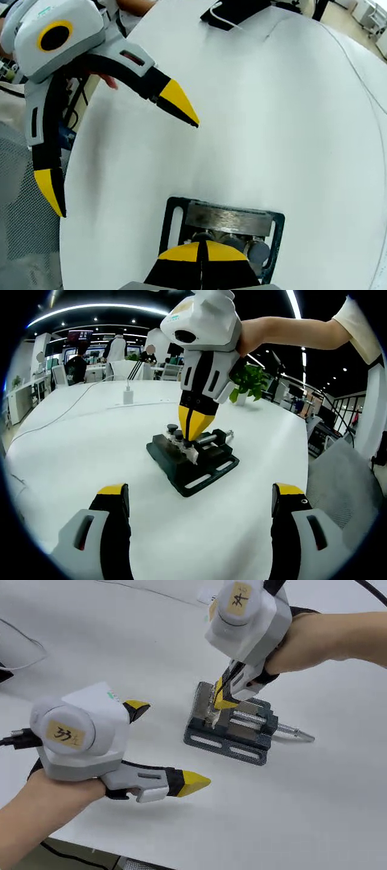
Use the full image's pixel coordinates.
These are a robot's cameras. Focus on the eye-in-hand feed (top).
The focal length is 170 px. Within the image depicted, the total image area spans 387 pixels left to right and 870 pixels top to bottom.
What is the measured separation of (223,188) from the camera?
18.6 centimetres

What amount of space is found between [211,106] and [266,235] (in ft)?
0.547

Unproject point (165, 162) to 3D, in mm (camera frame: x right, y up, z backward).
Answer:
(-34, -21, -203)

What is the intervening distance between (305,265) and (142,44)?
1.474 ft

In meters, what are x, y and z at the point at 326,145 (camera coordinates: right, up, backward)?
(0.184, 0.005, -0.186)

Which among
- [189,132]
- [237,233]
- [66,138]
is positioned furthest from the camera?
[66,138]

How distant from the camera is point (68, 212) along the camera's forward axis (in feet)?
0.645

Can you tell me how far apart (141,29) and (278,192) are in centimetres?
40.5

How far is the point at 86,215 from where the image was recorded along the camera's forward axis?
0.192 metres

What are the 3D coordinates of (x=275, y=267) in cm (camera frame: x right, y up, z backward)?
(9.8, -14.3, -14.7)

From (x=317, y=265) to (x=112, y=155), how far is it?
318 millimetres

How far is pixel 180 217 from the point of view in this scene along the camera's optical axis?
0.586 feet

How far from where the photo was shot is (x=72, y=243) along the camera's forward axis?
18.0 centimetres

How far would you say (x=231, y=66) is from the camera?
24.0 centimetres

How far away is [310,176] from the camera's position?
177 millimetres

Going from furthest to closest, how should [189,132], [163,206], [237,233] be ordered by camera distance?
1. [189,132]
2. [163,206]
3. [237,233]

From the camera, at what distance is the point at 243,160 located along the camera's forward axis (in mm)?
193

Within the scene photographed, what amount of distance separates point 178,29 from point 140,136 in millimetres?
239

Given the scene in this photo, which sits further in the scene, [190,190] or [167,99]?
[190,190]

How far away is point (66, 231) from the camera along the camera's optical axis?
187mm

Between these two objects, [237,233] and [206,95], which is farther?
[206,95]

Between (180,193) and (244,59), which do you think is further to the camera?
(244,59)

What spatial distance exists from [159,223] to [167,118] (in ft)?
0.435
